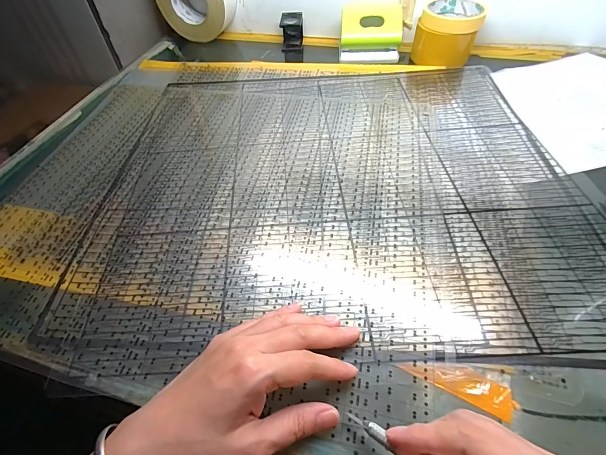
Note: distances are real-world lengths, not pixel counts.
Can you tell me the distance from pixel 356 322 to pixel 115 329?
206mm

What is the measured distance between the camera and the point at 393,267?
304 mm

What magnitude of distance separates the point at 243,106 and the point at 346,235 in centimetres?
27.9

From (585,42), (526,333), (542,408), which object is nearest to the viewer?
(526,333)

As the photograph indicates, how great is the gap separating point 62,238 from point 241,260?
204mm

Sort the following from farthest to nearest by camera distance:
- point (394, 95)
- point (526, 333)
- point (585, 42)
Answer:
point (585, 42), point (394, 95), point (526, 333)

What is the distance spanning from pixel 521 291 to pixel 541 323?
27 mm

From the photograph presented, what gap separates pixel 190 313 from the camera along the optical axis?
0.28 metres

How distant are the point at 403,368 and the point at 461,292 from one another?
85mm

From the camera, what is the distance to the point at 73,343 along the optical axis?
0.27 meters

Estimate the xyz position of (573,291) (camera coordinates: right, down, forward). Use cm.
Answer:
(22.5, 5.1, 29.4)

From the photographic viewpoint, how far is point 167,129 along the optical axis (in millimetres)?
450

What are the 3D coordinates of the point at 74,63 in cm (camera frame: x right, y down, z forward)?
(-72.9, -52.2, 94.8)

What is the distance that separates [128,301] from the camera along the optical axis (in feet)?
0.96

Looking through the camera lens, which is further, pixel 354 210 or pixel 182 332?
pixel 354 210

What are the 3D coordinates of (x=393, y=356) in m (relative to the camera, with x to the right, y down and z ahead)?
(0.068, 0.096, 0.261)

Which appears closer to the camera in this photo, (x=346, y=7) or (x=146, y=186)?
(x=146, y=186)

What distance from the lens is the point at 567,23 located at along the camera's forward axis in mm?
542

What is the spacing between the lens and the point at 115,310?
0.946 ft

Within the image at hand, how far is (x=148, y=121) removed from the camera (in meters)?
0.47

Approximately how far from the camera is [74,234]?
33.7cm

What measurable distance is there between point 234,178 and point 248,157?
42 millimetres
